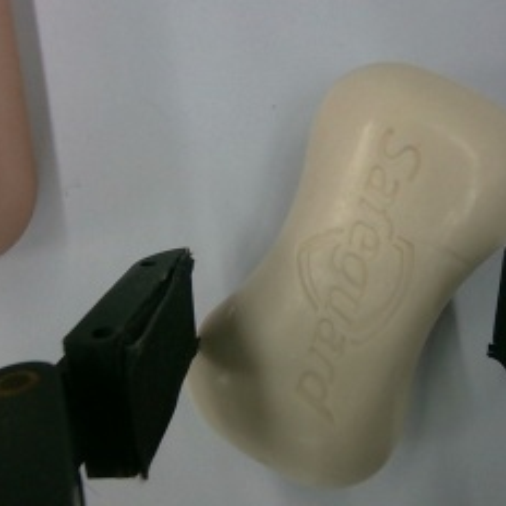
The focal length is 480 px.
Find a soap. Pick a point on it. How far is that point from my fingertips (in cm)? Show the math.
Where the fingertips would meet: pixel (348, 275), depth ≈ 11.4 cm
Soap: pixel (417, 195), depth ≈ 9.5 cm
Forward = object depth - fingertip depth = 9.5 - 11.4 = -1.9 cm
Right of the fingertips ≈ 1.2 cm
Down from the fingertips ≈ -1.7 cm
Distance = √(forward² + right² + down²) = √((-1.9)² + 1.2² + (-1.7)²) = 2.8 cm
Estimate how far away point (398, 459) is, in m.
0.124
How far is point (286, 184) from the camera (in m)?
0.129
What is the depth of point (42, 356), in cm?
13.4
